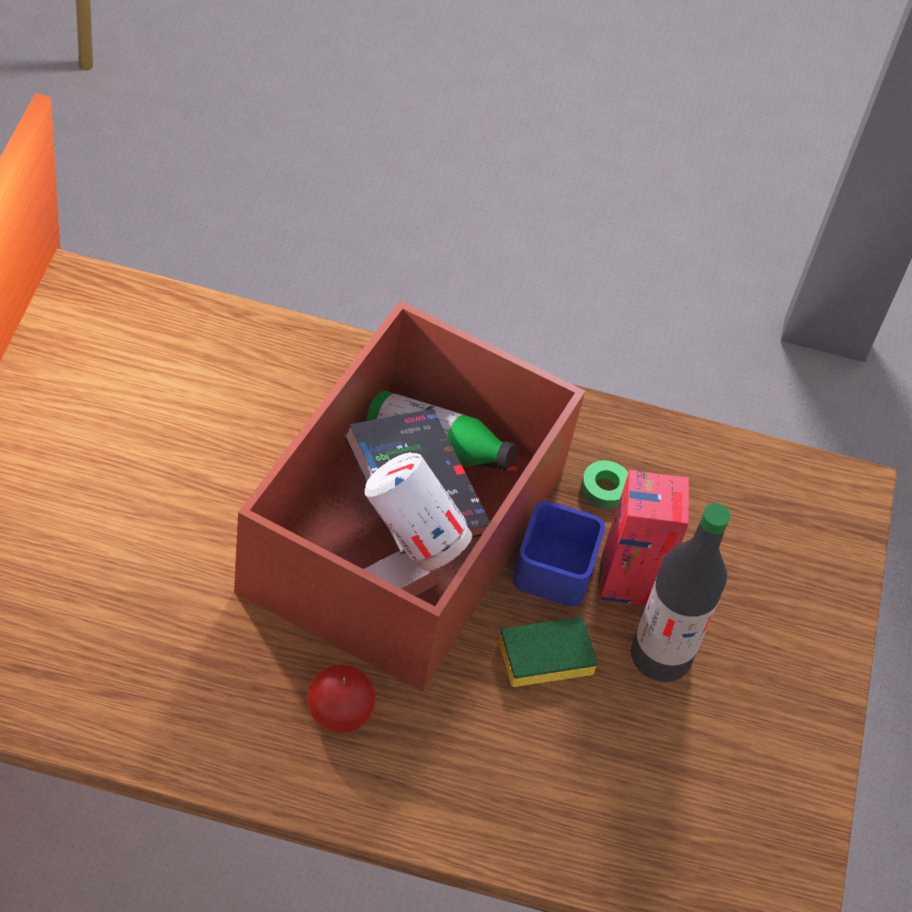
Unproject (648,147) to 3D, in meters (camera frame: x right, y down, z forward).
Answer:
(0.391, -0.626, 3.974)

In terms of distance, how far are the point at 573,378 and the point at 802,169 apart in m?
0.769

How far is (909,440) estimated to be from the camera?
3.597 meters

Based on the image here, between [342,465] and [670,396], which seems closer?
[342,465]

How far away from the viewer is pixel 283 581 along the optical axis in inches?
89.97

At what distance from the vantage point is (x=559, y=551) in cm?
244.8

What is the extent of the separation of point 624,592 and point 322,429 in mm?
419

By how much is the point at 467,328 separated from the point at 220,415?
1177 mm

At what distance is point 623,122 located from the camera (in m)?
4.007

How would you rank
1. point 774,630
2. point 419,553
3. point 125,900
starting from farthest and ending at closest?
point 125,900, point 774,630, point 419,553

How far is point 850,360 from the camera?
369.7cm

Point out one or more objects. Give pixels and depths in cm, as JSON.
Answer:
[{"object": "box", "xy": [643, 534], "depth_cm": 229.7}]

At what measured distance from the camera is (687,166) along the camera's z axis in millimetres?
3954

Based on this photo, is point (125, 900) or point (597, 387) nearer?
point (125, 900)

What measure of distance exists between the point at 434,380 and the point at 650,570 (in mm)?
381

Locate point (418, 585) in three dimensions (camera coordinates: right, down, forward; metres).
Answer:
(-0.046, 0.156, 2.365)

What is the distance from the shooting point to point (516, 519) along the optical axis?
235.9 cm

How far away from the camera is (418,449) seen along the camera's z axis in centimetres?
238.0
